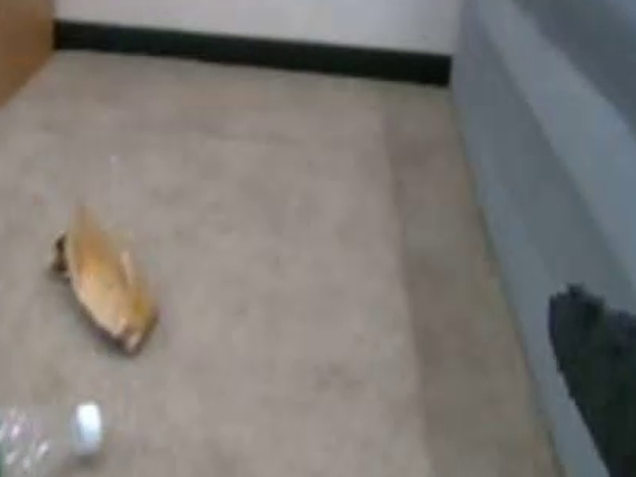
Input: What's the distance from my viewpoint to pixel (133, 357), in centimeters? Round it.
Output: 77
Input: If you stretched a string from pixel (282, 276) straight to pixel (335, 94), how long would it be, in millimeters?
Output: 625
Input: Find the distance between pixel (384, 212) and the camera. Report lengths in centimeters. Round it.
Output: 113
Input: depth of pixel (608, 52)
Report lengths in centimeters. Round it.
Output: 66
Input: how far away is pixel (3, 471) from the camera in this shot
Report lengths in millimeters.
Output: 579
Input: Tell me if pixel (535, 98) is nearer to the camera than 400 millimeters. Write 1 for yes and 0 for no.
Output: 0
